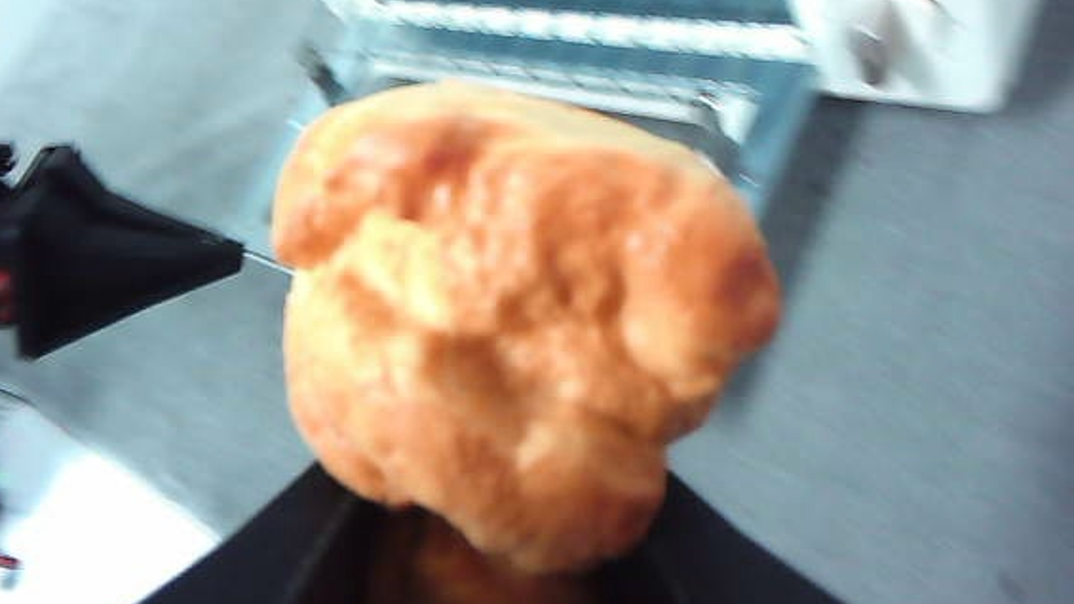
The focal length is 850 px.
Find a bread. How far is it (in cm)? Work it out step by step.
Position in the image: (512, 323)
Endpoints: (275, 200), (708, 411)
Span in pixels = √((708 - 275)² + (411 - 200)²) = 482 px
True span ≈ 4.6 cm
Distance = focal length · true span / span in pixels = 850 · 4.6 / 482 = 8.1 cm
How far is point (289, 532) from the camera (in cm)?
8.6
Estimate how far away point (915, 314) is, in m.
0.328
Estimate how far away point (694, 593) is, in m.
0.074
